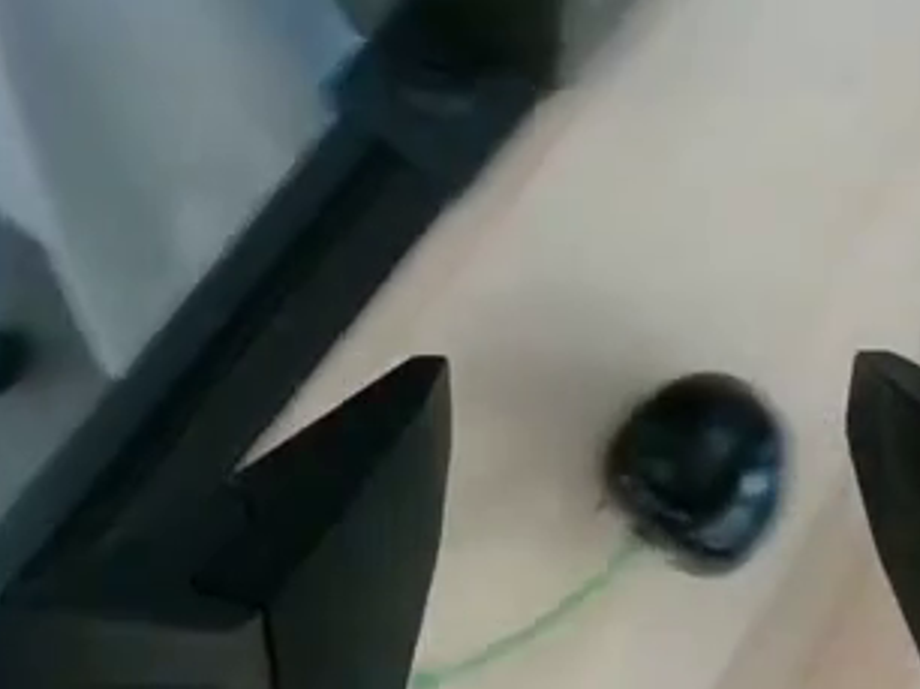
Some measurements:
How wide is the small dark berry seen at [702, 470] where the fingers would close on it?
about 2.5cm

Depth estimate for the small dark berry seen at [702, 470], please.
about 13.3cm

